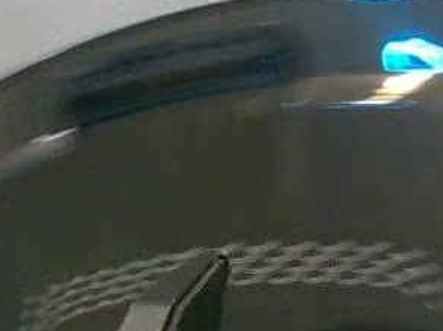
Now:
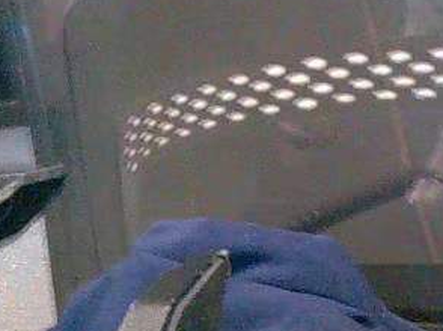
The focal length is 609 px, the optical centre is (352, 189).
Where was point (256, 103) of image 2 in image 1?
hidden
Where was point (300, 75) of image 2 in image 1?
hidden
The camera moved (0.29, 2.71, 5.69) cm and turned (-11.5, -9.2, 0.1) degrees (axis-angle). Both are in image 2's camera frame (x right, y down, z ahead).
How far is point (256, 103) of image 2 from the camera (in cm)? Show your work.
In image 1: hidden, so can't triangulate
Estimated depth ≈ 35.9 cm
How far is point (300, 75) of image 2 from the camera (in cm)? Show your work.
In image 1: hidden, so can't triangulate
Estimated depth ≈ 34.1 cm
